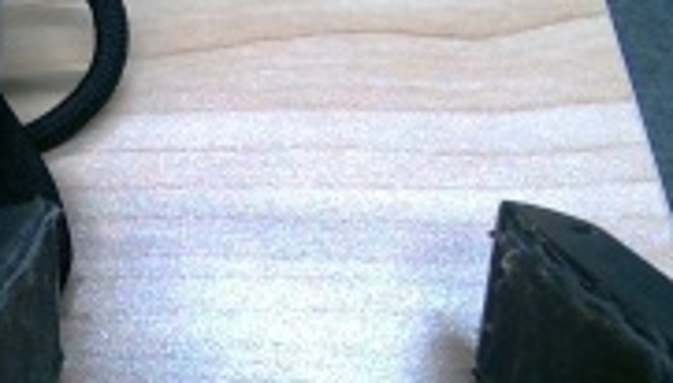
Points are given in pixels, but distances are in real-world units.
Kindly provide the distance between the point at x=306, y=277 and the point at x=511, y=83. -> 52 millimeters.
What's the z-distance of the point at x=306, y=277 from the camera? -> 128 millimeters.
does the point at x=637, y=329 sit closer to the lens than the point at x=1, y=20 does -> Yep.
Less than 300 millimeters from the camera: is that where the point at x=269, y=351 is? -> Yep.
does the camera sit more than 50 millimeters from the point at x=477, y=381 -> Yep.
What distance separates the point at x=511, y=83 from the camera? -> 150 millimeters.
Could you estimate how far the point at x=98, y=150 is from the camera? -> 133 millimeters.
